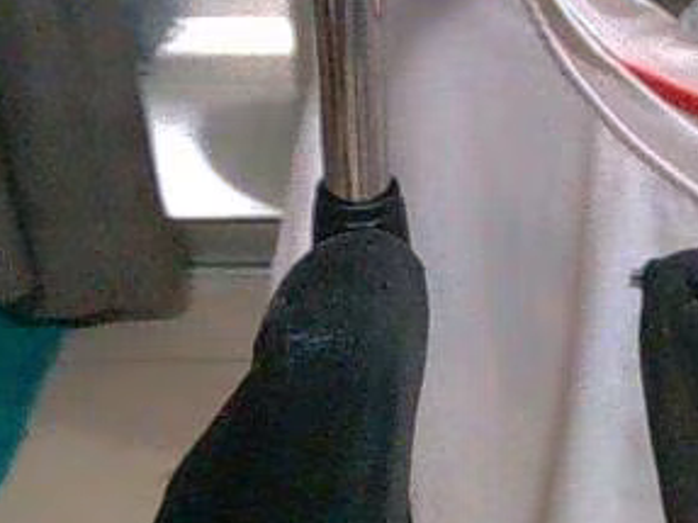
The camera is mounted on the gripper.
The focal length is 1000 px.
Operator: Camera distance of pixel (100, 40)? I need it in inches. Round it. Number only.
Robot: 42
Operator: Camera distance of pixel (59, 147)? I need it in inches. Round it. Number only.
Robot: 44
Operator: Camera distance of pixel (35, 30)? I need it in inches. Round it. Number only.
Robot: 40
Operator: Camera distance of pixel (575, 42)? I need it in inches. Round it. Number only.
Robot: 13
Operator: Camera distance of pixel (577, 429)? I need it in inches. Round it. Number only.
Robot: 15
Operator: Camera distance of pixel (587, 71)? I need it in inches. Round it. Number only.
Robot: 13
